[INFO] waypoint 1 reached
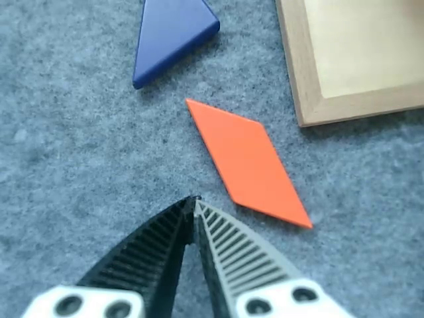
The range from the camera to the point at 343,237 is 12.9 cm.
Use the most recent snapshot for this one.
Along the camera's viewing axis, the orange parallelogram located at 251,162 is 12.2 cm out.
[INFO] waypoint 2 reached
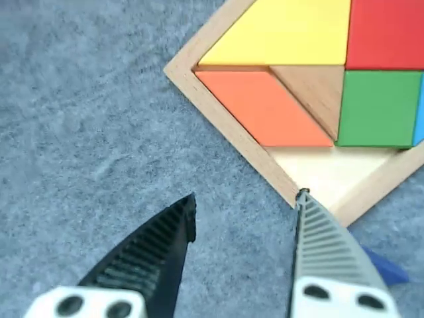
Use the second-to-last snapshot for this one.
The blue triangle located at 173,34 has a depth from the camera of 12.7 cm.
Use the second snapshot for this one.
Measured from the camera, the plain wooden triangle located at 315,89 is 14.2 cm away.
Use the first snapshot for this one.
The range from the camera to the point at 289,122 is 13.2 cm.
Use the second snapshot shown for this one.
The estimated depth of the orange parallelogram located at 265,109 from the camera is 14.6 cm.
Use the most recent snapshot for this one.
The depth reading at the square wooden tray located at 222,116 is 15.2 cm.
